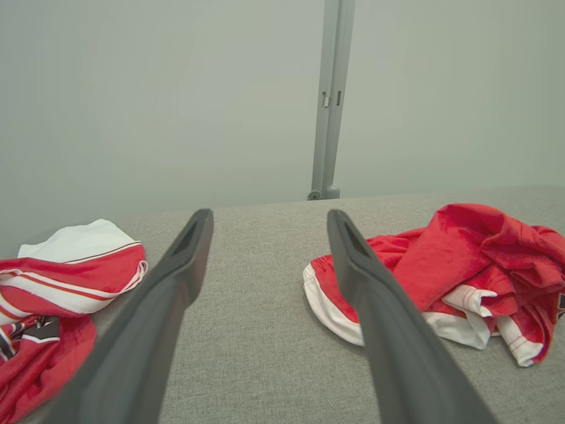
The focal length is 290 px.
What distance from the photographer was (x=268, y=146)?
724 mm

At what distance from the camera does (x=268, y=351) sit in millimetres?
245

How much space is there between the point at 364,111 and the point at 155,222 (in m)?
0.582

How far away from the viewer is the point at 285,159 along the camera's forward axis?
0.751 metres

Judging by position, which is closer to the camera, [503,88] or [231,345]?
[231,345]

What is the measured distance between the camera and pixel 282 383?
0.225 meters

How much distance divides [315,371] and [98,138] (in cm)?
67.3

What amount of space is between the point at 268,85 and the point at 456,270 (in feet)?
1.805

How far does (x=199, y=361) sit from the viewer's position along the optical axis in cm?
23.5

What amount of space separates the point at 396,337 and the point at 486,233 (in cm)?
27.4

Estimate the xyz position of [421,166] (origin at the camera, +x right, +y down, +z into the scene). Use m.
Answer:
(0.403, -0.134, 0.854)

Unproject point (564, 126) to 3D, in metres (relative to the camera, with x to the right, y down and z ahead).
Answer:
(0.843, -0.255, 0.875)

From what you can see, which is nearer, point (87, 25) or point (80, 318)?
point (80, 318)

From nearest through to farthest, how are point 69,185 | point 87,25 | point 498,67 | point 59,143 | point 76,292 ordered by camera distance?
point 76,292 < point 87,25 < point 59,143 < point 69,185 < point 498,67

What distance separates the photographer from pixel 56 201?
2.232 ft

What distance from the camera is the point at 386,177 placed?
852mm

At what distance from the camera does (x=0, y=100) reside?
55.0cm

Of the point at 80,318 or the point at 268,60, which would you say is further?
the point at 268,60

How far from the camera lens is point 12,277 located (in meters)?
0.240

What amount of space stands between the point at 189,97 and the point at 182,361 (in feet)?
1.855

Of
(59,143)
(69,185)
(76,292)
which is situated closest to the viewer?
(76,292)

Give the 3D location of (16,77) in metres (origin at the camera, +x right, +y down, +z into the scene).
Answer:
(-0.557, -0.282, 0.537)

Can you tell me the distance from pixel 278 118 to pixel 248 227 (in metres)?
0.380
